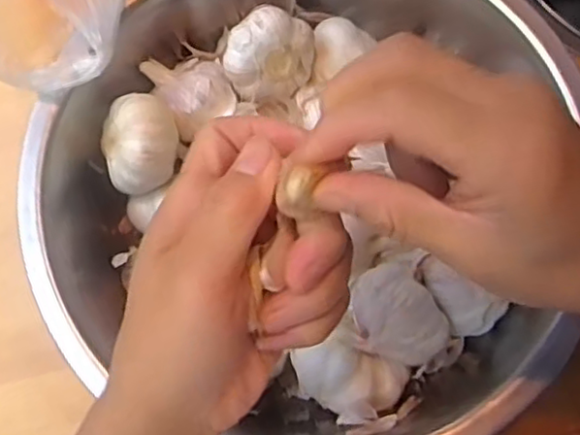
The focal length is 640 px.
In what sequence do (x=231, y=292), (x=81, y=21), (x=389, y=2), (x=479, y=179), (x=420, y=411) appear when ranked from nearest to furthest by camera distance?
(x=479, y=179)
(x=231, y=292)
(x=81, y=21)
(x=420, y=411)
(x=389, y=2)

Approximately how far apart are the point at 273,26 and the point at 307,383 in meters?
0.204

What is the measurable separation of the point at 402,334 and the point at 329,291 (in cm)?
11.1

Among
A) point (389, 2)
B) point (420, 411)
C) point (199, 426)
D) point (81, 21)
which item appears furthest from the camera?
point (389, 2)

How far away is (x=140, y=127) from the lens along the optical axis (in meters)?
0.355

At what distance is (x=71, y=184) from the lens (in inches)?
14.39

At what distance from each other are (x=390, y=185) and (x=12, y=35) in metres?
0.299

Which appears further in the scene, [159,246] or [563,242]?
[159,246]

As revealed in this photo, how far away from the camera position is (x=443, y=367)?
39.1cm

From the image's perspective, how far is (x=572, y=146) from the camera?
0.193 meters

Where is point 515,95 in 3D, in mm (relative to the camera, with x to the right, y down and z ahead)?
(66, -36, 188)

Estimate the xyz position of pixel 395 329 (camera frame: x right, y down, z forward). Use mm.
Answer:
(54, 57, 338)

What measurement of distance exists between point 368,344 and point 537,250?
163 mm

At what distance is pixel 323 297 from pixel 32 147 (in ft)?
0.653

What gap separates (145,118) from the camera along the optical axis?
1.171ft

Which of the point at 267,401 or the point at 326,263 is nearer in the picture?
the point at 326,263

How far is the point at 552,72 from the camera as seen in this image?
35.1 cm

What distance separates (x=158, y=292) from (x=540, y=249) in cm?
12.5

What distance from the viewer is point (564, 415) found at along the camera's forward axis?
407 millimetres

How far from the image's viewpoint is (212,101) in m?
0.386

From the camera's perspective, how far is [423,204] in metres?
0.210

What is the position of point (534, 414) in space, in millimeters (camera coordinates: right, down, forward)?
(152, 122, 411)

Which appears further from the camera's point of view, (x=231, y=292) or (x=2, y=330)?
(x=2, y=330)
